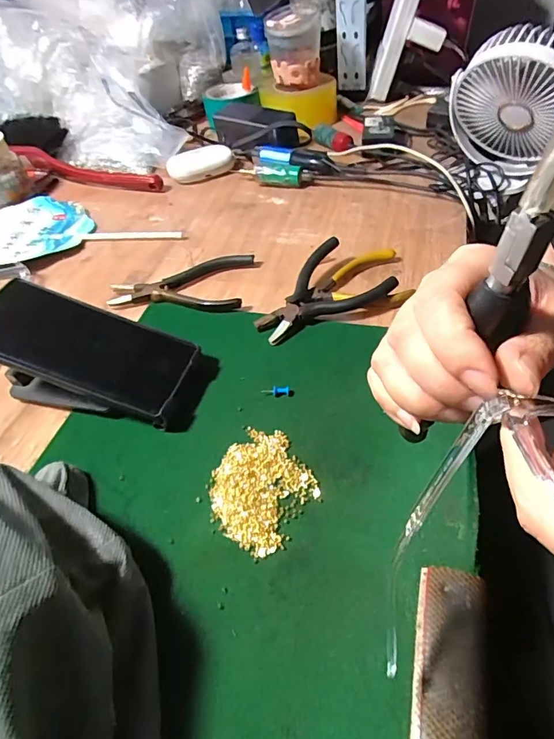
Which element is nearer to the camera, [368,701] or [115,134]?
[368,701]

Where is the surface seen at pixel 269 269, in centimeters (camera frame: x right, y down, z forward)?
(-0.7, -10.7, 47.4)

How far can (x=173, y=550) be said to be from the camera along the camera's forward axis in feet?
0.97

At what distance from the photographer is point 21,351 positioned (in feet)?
1.14

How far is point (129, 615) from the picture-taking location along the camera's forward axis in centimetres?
26.0

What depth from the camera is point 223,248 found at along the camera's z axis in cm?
50.1

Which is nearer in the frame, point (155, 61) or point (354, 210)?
point (354, 210)

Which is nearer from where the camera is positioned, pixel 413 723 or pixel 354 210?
pixel 413 723

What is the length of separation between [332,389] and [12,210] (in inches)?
19.73

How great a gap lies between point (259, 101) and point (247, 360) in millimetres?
480

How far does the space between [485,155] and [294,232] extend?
0.28 metres

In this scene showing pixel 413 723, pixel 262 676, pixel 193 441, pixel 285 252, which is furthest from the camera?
pixel 285 252

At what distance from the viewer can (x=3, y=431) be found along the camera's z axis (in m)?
0.38

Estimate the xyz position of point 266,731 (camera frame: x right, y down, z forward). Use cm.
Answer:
(-0.4, 17.8, 23.2)

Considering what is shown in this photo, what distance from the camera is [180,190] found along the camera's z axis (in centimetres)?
61.1

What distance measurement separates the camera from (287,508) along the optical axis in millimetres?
301

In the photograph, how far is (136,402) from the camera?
0.34m

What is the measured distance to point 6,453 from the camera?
36.5 cm

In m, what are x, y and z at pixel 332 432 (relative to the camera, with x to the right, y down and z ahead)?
(0.042, 0.046, 0.334)

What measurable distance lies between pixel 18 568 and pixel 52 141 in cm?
67.8

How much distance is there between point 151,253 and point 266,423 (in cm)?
27.7

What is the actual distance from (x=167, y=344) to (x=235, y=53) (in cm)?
65.0

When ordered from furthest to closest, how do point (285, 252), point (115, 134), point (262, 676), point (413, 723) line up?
point (115, 134) → point (285, 252) → point (262, 676) → point (413, 723)
